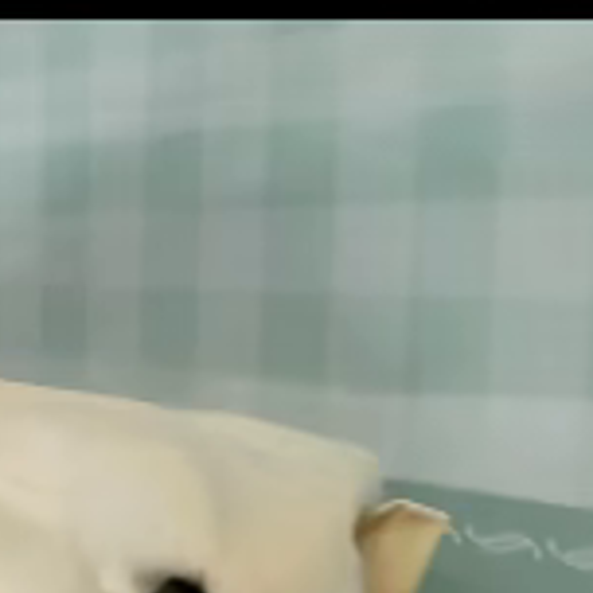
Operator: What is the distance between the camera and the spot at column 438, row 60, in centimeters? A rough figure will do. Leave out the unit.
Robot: 41
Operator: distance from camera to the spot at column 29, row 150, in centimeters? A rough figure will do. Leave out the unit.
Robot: 54
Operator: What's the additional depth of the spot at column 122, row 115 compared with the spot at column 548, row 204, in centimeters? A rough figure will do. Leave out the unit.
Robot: 12
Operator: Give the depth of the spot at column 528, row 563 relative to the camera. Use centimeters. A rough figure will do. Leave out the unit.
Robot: 36
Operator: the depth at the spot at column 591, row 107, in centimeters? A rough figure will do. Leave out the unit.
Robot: 38
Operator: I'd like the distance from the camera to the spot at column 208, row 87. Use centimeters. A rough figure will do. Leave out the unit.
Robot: 47
